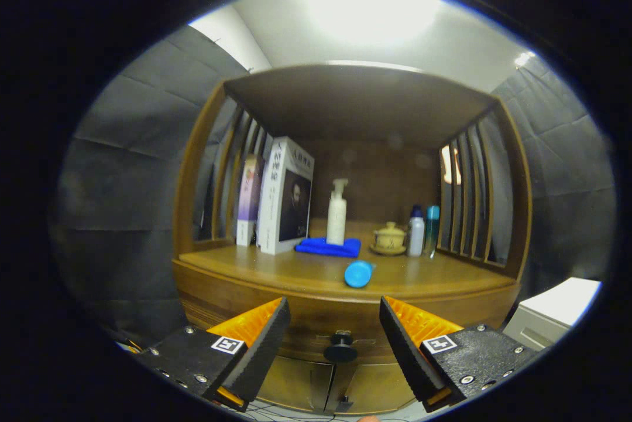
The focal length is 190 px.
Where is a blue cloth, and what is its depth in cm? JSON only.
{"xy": [314, 245], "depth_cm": 38.8}
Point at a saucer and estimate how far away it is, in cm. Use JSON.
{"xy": [400, 249], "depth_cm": 40.2}
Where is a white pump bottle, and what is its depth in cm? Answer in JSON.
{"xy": [337, 204], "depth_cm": 43.3}
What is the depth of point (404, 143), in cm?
49.5
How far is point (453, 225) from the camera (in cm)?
40.9
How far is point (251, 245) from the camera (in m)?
0.384
